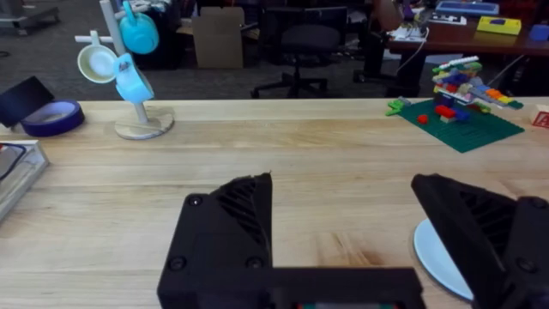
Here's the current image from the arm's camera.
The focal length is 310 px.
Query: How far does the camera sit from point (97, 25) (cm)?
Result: Looks like 440.2 cm.
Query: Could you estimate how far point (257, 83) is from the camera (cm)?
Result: 281.1 cm or so.
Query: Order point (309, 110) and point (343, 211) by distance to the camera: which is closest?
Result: Point (343, 211) is nearer the lens.
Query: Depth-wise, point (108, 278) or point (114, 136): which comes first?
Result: Point (108, 278) is in front.
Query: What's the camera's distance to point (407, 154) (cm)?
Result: Depth: 50.4 cm.
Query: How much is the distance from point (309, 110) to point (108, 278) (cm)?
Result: About 44.6 cm apart.
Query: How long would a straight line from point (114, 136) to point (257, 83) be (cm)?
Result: About 235.1 cm, straight-line.
